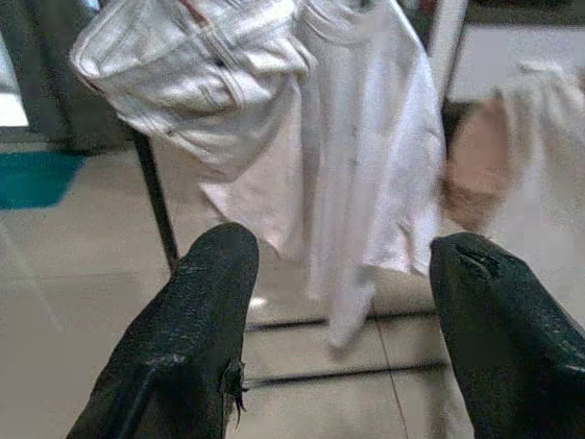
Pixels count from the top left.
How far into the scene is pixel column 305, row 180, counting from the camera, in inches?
21.7 in
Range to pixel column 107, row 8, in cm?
46.5 cm
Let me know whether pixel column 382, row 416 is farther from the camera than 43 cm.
Yes
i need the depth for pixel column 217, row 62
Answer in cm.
41.5 cm
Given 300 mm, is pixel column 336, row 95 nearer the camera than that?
No
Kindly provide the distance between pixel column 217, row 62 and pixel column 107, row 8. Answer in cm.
15.6 cm
